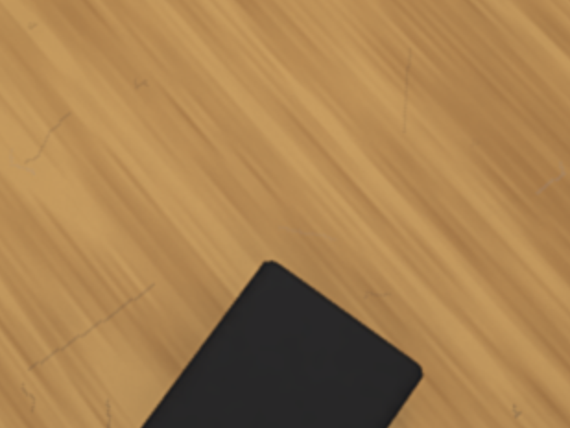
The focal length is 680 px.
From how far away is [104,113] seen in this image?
0.161 metres

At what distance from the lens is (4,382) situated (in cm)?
14.5

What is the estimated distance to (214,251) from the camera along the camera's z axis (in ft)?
0.505

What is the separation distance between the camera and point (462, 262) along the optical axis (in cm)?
15.5

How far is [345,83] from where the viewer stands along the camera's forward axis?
16.5 cm

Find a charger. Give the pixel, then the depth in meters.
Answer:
(272, 421), 0.131 meters

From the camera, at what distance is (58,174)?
0.514 ft

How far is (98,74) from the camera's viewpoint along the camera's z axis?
0.535ft
